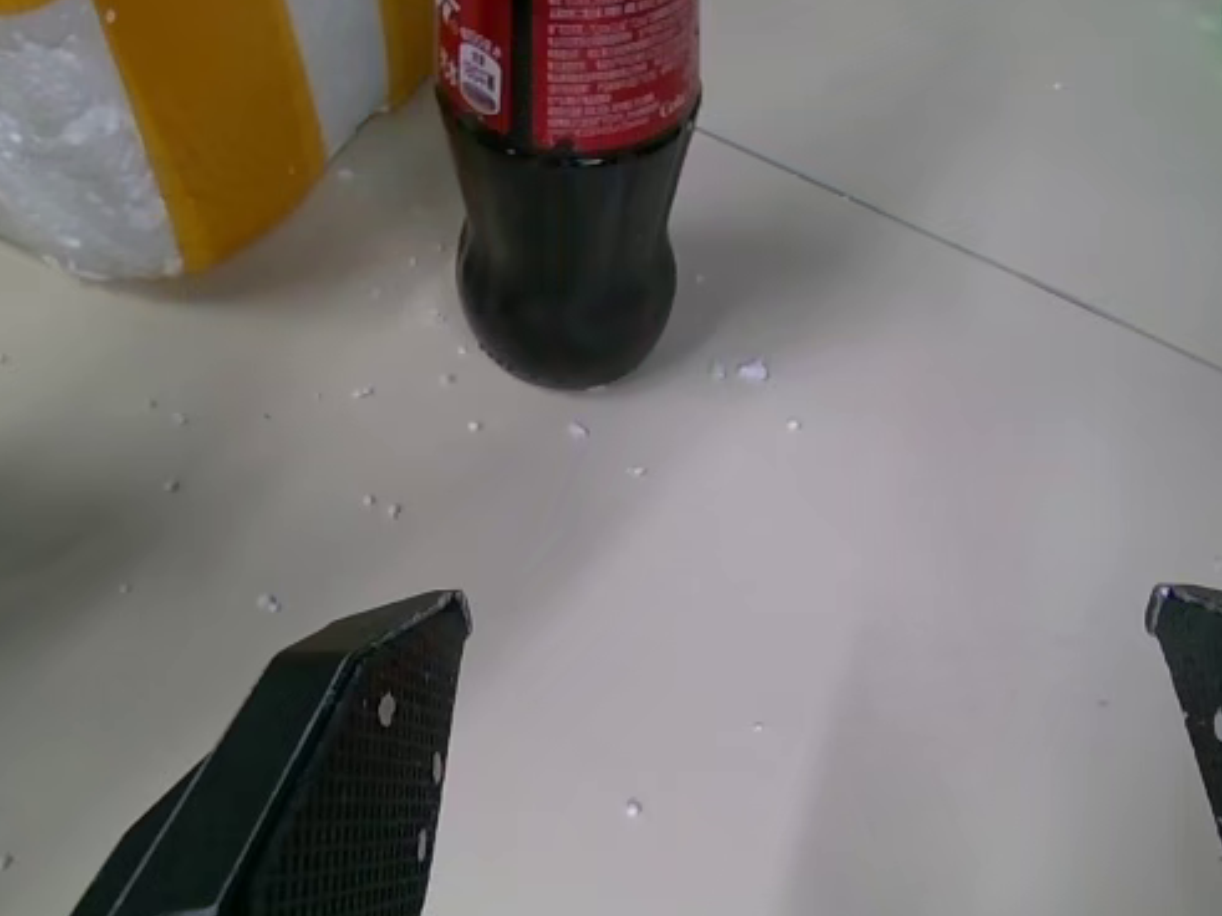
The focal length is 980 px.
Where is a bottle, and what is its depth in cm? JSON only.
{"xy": [568, 73], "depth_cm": 18.8}
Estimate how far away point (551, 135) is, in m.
0.199
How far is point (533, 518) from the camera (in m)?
0.252
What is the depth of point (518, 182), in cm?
21.1
